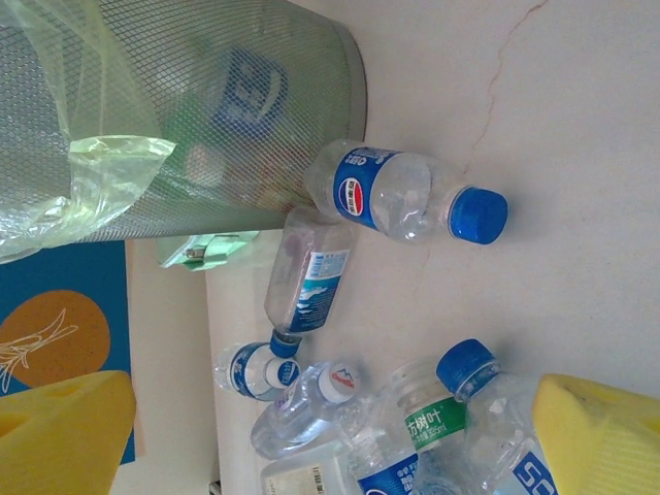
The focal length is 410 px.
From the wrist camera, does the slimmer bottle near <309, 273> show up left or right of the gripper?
left
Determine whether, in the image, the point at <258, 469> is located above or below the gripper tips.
below
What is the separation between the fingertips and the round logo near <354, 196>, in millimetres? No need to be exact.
194
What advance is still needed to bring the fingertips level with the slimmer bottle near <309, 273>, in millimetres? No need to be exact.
231
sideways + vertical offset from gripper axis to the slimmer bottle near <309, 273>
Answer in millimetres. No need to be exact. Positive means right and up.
(-19, -104)
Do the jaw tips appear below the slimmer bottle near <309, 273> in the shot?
yes
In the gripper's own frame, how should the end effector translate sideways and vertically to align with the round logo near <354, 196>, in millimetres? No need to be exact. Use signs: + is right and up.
(15, -21)
